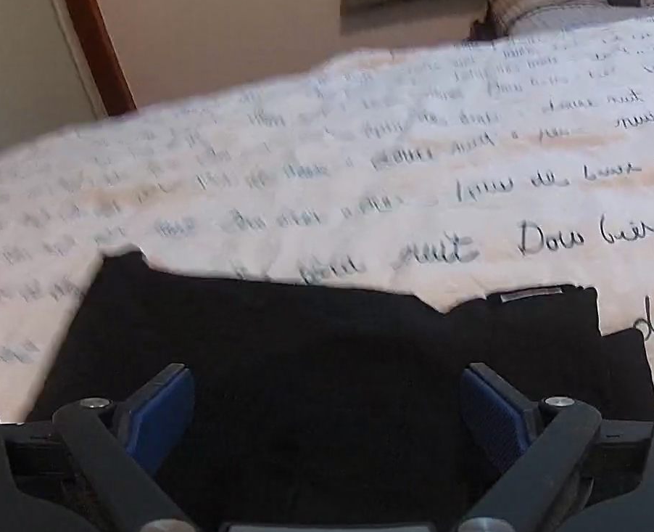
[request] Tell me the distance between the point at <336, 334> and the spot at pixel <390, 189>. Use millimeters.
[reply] 171
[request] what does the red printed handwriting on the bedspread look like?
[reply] The handwriting on the bedspread is dark, blackish-blue, not red.
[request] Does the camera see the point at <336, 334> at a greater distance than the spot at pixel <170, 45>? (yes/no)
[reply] No.
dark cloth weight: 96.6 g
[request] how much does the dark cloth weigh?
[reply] The dark cloth weighs 96.6 g.
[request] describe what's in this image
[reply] A gripper with blue pads on its fingers is over a black piece of cloth on a pale bedspread covered in cursive writing, with a beige wall and a strip of brown wood behind.
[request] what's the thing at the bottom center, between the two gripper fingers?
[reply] It's a piece of black fabric, maybe a garment, lying flat.
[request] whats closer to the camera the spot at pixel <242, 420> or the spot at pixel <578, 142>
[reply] spot at pixel <242, 420>
